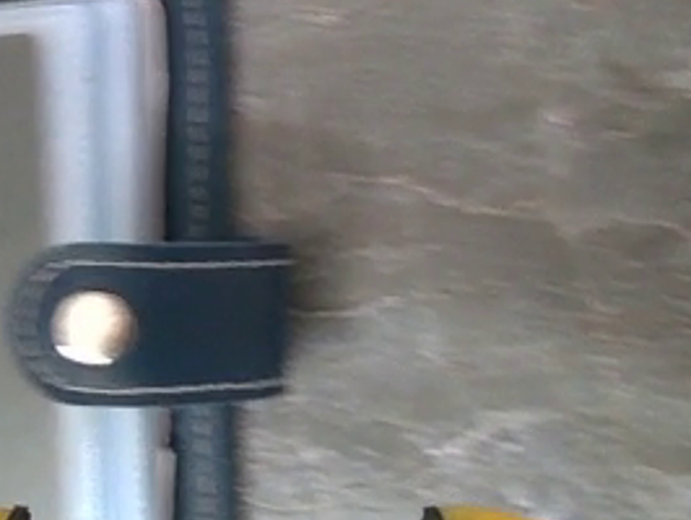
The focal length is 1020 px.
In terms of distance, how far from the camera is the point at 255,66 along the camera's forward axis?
153 millimetres

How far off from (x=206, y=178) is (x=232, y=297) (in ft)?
0.080

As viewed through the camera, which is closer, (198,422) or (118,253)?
(118,253)

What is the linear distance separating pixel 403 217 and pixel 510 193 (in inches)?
0.61

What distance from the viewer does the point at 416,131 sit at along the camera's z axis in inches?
5.80

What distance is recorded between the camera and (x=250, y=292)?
0.452 feet

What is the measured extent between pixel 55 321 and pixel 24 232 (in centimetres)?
3.0

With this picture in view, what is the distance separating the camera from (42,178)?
0.154m

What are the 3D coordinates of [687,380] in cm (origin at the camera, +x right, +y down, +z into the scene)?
(4.4, 1.5, 14.1)

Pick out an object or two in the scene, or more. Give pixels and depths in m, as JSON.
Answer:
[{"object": "tab clasp", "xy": [159, 323], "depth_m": 0.133}]

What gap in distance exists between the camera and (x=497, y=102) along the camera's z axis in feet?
0.472

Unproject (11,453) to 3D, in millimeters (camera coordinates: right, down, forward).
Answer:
(-53, 31, 159)

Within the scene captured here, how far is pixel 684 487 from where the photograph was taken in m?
0.142

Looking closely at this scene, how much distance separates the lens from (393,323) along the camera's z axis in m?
0.151

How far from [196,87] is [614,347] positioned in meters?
0.070

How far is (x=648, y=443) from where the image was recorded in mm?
143
